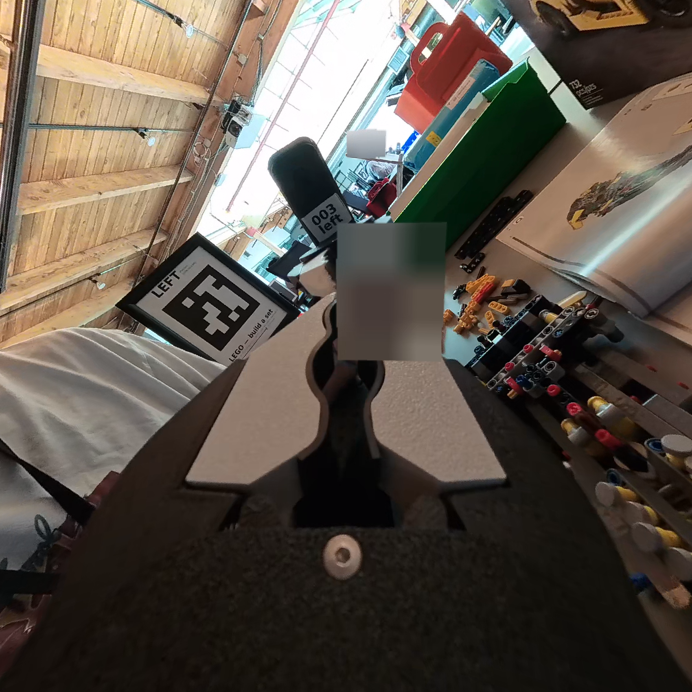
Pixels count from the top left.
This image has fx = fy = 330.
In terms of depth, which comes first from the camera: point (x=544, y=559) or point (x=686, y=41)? point (x=544, y=559)
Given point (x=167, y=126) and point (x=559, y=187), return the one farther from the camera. point (x=167, y=126)
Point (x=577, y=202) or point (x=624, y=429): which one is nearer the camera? point (x=624, y=429)
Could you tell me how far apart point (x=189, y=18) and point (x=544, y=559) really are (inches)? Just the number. 203.9
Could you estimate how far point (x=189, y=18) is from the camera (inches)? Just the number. 133.0
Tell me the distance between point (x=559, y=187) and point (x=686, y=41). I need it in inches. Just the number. 5.2
